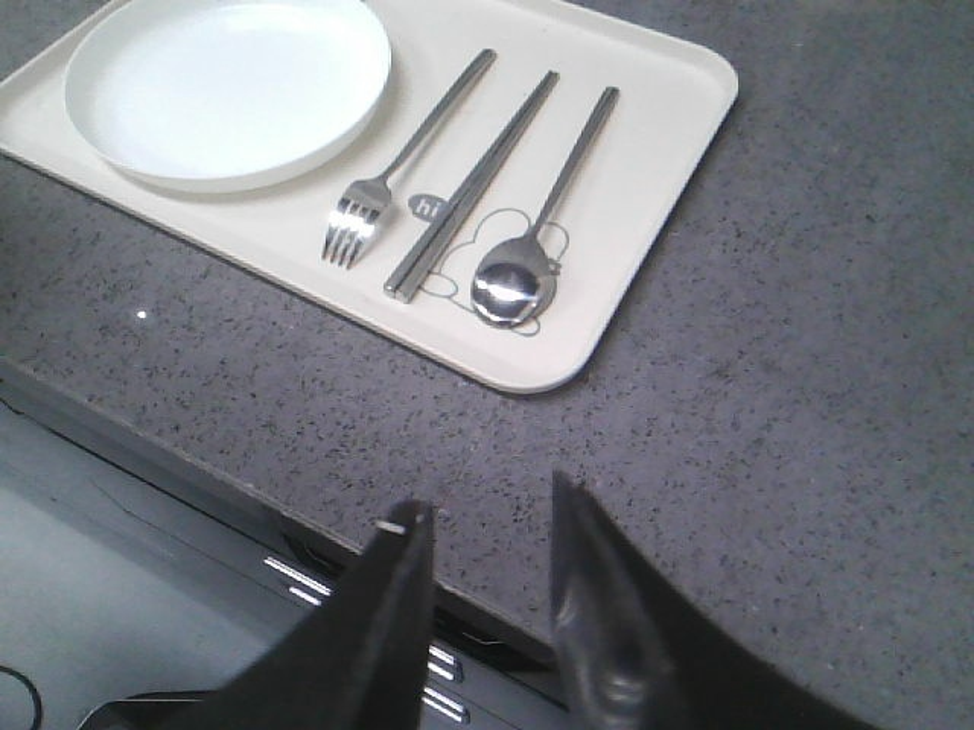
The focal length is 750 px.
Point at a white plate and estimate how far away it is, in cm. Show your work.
Location: (198, 95)
Edge pixels: (66, 95), (379, 95)
Span in the image = 379 − 66 = 313 px
Real span ≈ 17.7 cm
Distance = focal length × real span ÷ span in the image = 750 × 17.7 ÷ 313 = 42.4 cm
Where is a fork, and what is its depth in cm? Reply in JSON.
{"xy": [362, 201], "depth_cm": 38.1}
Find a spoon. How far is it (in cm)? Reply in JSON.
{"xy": [515, 280], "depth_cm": 37.0}
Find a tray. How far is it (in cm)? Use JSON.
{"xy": [677, 87], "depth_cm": 44.8}
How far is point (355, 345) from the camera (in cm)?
35.5
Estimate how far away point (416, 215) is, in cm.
39.7
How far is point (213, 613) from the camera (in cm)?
102.1
